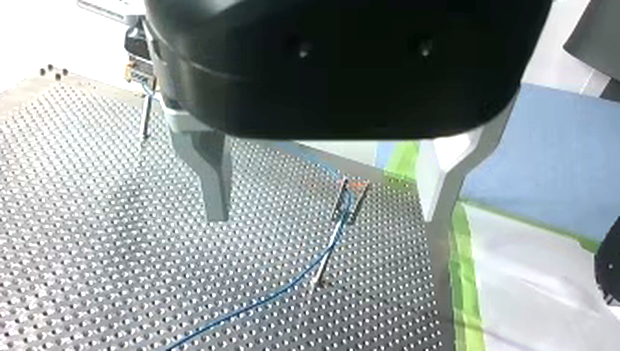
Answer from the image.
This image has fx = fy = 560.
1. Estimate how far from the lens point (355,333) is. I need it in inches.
around 27.8 inches
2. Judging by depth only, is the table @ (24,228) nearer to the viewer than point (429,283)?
yep
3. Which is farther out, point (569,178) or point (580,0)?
point (580,0)
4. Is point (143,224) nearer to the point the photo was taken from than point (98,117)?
yep
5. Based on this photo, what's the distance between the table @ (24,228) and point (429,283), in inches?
around 22.2 inches
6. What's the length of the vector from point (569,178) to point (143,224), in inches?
around 37.4 inches
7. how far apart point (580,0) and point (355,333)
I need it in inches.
around 48.6 inches
